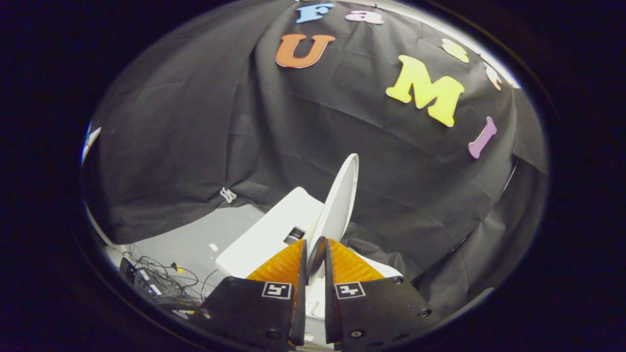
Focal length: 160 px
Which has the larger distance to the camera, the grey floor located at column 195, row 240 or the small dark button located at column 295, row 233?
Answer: The grey floor lies farther out.
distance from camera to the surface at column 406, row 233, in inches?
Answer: The surface at column 406, row 233 sits about 38.0 inches away.
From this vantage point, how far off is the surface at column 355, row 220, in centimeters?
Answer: 109.7 centimeters.
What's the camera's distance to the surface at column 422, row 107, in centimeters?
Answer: I'd say 60.4 centimeters.
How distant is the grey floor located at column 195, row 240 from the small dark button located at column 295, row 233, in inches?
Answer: It comes to 32.7 inches.
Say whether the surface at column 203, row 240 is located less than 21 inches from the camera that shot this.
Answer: no
